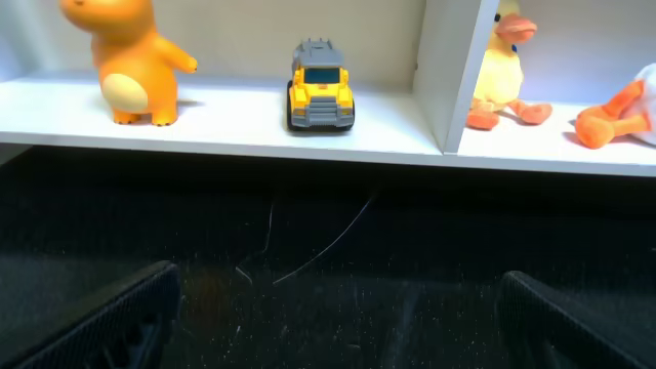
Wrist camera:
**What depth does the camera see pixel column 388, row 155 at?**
~0.295 m

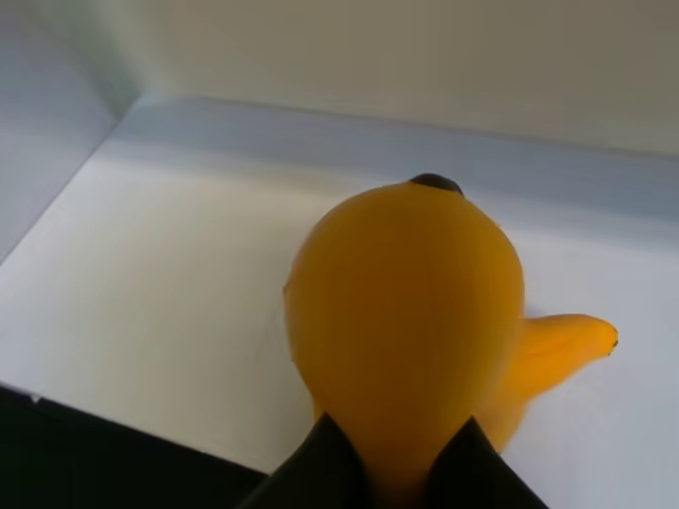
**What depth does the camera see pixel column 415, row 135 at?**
~0.261 m

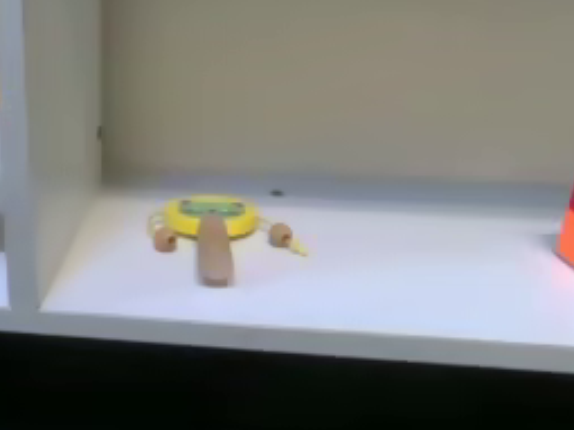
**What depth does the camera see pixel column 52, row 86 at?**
~0.318 m

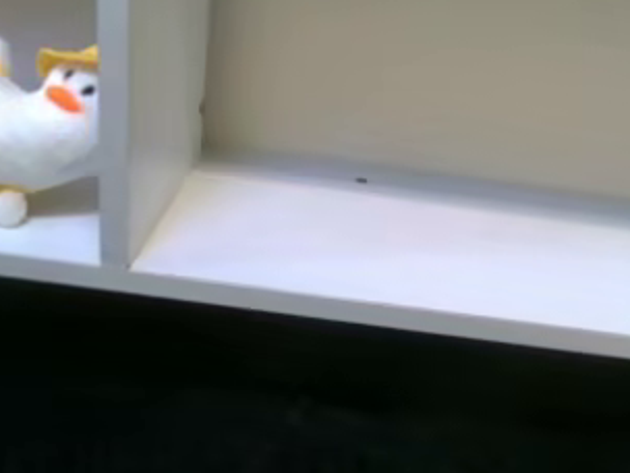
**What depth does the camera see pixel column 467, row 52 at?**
~0.462 m

